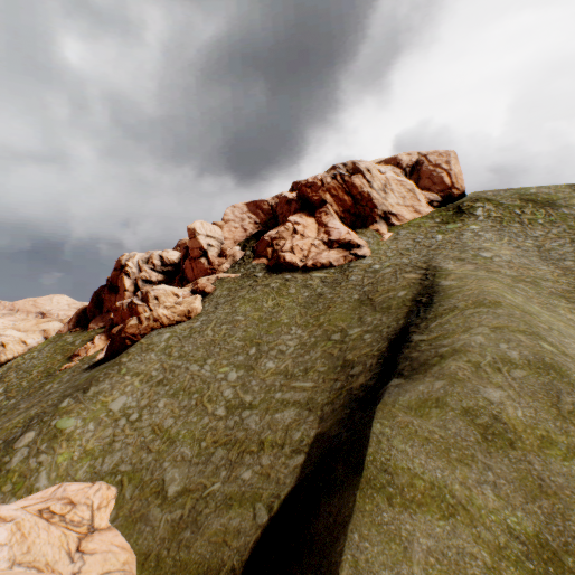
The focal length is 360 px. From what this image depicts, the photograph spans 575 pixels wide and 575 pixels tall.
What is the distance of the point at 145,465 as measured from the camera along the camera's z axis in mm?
21263

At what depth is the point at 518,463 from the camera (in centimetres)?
1107

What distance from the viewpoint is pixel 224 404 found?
24.7 meters

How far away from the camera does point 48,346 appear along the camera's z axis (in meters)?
53.4

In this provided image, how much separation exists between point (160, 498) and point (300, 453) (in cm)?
782

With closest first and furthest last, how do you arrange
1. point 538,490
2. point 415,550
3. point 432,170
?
point 415,550 → point 538,490 → point 432,170

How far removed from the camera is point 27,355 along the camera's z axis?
2061 inches

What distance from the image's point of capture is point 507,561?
29.5 feet

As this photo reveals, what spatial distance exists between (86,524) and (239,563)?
930cm

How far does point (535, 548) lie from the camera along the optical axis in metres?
9.26

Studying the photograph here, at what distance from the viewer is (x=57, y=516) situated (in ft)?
55.3

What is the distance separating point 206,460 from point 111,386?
12821mm

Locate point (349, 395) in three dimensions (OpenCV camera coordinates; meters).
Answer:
(3.29, 5.84, 20.01)

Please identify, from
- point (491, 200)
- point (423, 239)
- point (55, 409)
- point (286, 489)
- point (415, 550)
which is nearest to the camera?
point (415, 550)

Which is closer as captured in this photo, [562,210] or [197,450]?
[197,450]

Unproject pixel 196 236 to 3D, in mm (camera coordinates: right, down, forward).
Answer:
(-13817, -7682, 52524)

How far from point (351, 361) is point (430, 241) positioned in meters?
24.8

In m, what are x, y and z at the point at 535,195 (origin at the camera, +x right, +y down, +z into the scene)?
(32.92, -12.46, 50.15)

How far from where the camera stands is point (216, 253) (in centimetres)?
5306

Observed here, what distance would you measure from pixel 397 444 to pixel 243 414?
1356 centimetres

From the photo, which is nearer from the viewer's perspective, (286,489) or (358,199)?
(286,489)

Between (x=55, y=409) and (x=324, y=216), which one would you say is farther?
(x=324, y=216)

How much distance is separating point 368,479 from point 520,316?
13089mm
